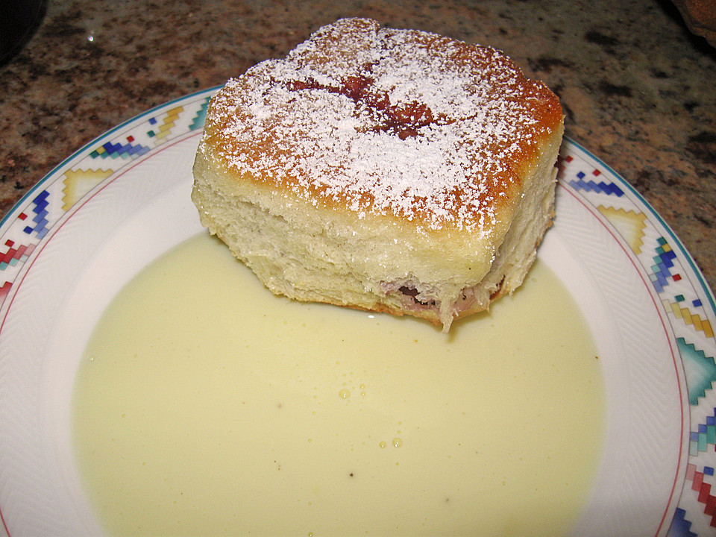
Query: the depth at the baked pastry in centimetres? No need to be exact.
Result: 20 cm
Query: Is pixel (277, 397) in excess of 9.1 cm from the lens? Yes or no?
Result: Yes
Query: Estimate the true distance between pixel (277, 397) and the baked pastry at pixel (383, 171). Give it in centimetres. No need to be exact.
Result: 7 cm
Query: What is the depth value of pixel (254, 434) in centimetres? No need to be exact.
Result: 21 cm
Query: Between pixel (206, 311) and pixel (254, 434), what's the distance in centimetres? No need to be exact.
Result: 4 cm
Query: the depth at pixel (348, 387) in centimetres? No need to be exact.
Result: 22 cm
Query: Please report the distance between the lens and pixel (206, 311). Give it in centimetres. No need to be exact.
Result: 23 cm
